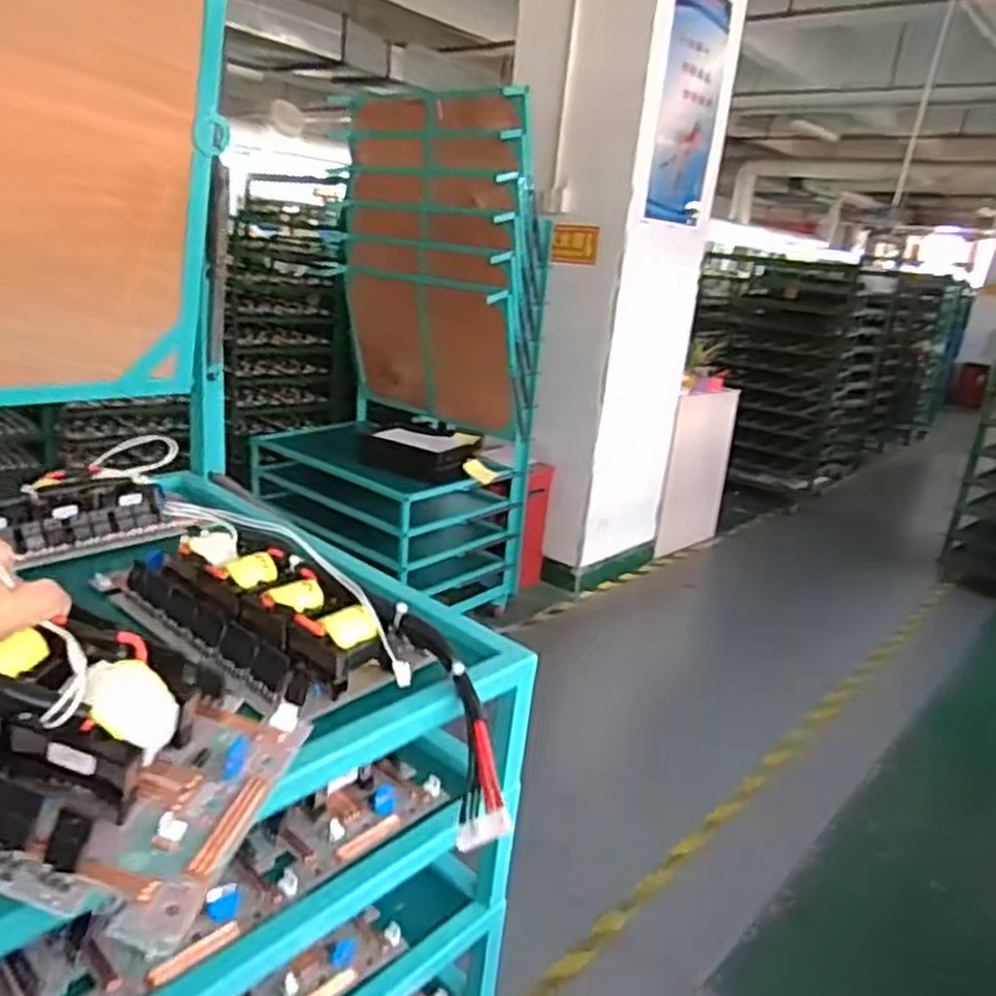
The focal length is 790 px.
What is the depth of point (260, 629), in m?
0.595
